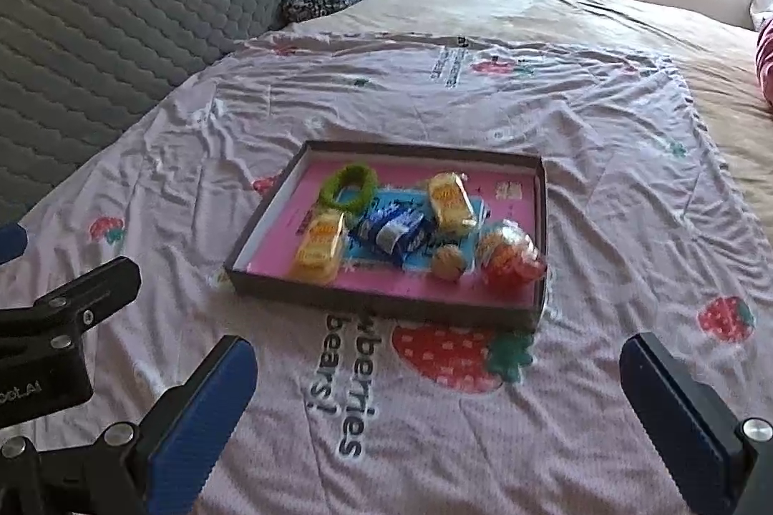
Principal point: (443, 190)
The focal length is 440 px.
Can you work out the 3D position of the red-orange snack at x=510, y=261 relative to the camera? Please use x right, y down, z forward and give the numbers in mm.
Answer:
(59, 43, 372)
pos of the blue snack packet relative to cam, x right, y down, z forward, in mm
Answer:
(-45, 18, 430)
